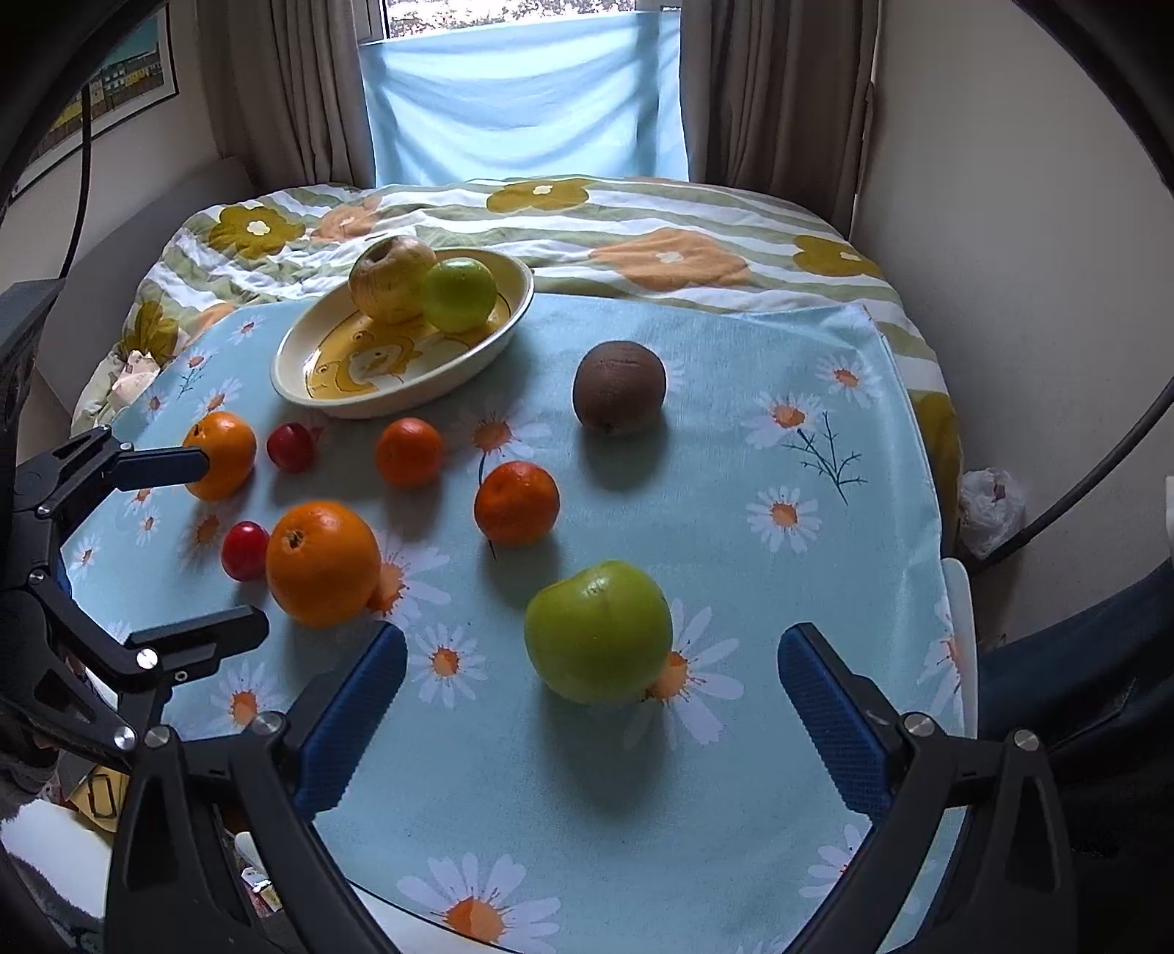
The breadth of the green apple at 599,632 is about 2.0 inches.
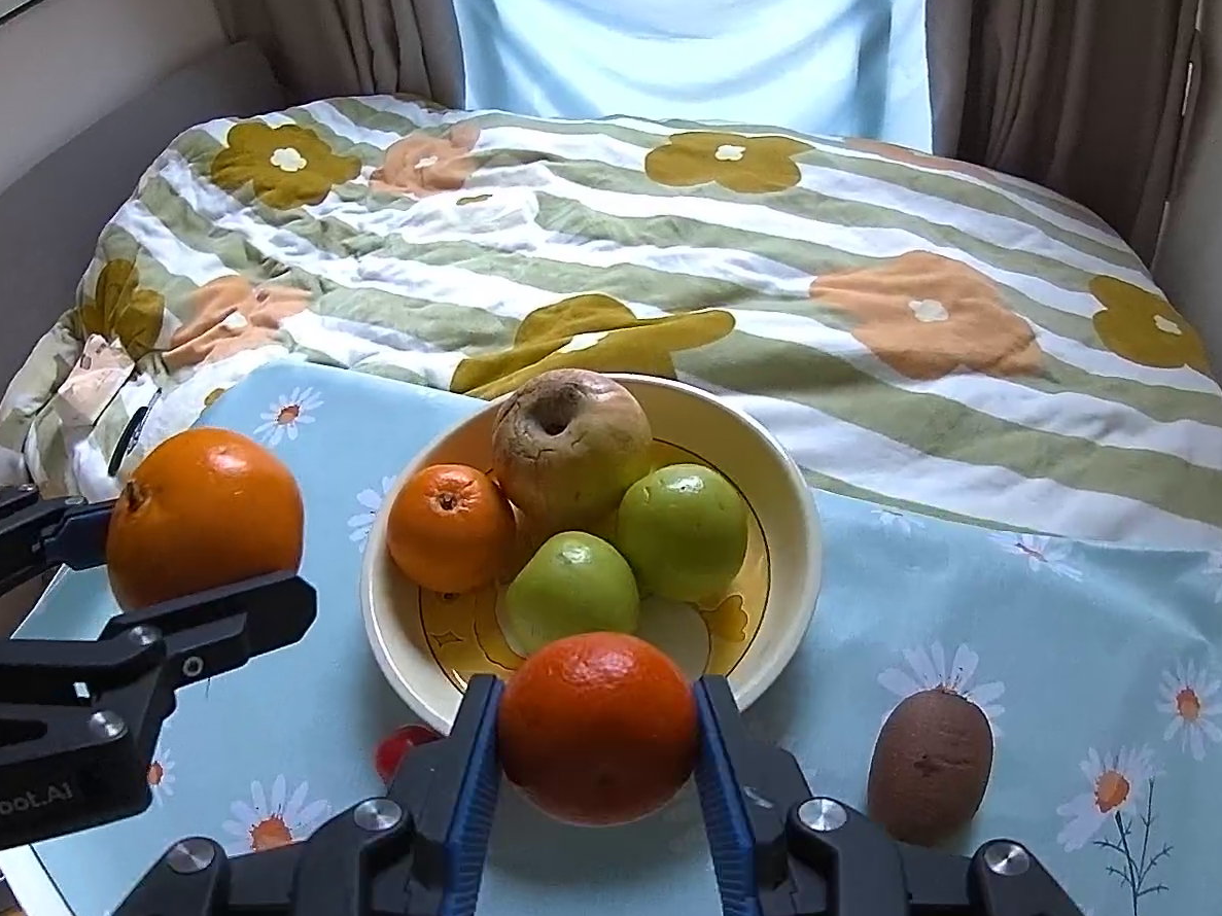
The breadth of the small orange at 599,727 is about 1.3 inches.
